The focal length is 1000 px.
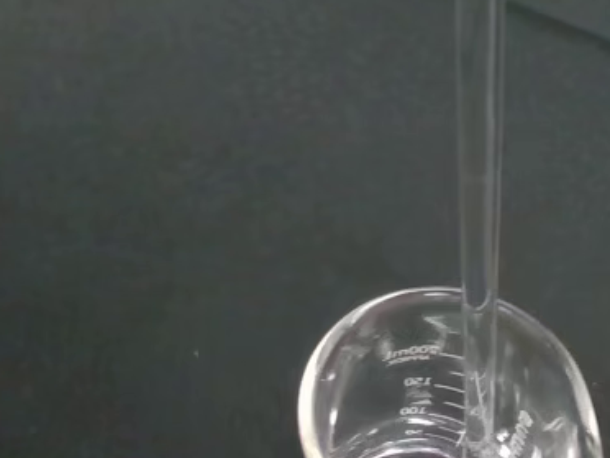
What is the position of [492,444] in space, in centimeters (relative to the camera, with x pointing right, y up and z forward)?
(5.3, -6.1, 28.5)

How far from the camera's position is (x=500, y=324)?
249 millimetres

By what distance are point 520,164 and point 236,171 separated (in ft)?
0.377

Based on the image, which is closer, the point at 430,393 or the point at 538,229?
the point at 430,393

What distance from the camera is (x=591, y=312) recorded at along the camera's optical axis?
359 mm

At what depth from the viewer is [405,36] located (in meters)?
0.452

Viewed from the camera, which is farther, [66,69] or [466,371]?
[66,69]

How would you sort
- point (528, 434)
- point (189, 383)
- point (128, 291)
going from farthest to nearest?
point (128, 291), point (189, 383), point (528, 434)

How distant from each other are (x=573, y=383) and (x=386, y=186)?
0.575ft

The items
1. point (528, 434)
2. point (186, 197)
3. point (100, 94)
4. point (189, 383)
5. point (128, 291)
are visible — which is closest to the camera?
point (528, 434)

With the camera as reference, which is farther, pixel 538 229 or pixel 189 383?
pixel 538 229

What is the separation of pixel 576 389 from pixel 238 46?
26.4cm

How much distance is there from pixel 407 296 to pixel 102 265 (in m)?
0.161

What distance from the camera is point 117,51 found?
1.462 feet

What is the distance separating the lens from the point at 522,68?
0.440 metres

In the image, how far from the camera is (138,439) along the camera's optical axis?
1.081 feet

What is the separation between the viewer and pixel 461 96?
0.427m

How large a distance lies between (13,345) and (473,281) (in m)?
0.163

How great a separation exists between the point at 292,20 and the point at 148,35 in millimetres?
66

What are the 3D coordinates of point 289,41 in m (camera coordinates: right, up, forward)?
(-0.007, 0.085, 0.450)

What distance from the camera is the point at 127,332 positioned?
1.164ft

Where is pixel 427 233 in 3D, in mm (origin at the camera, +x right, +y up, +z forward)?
(47, -2, 382)

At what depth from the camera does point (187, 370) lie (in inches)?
13.58
